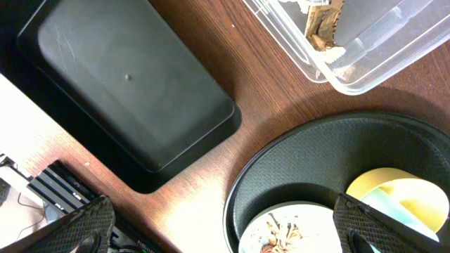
1. how much further forward from fingertips to the round tray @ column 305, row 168
20.1 cm
2. how far is the round tray off the gripper centerline, left or right?
right by 11.6 cm
